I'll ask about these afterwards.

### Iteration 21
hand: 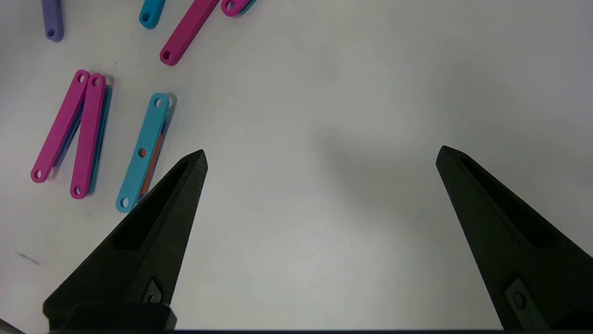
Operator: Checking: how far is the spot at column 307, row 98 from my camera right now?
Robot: Roughly 26.1 centimetres from the viewpoint.
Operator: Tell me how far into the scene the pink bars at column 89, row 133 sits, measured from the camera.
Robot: It's roughly 30.4 centimetres from the lens.
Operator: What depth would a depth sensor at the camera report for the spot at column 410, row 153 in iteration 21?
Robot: About 23.5 centimetres from the camera.

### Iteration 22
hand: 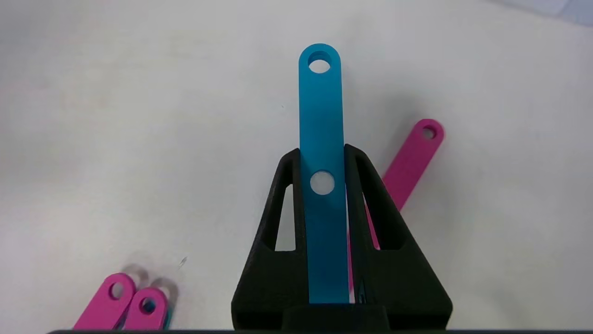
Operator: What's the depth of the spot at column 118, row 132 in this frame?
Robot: Around 19.4 centimetres.
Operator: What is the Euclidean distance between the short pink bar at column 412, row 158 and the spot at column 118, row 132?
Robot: The distance is about 18.3 centimetres.
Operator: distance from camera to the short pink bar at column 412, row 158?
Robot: 16.9 centimetres.
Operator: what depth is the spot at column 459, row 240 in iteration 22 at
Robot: It's about 16.8 centimetres away.
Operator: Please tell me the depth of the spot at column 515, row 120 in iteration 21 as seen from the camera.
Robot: Roughly 22.0 centimetres.
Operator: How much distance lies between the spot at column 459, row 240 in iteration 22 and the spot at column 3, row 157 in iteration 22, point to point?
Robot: approx 29.1 centimetres
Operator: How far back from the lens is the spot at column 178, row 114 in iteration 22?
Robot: Around 19.3 centimetres.
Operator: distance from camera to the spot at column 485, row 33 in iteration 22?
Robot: Its depth is about 18.6 centimetres.
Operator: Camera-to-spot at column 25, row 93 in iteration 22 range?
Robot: Approximately 20.4 centimetres.
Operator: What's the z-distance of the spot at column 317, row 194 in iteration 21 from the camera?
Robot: Looks like 25.1 centimetres.
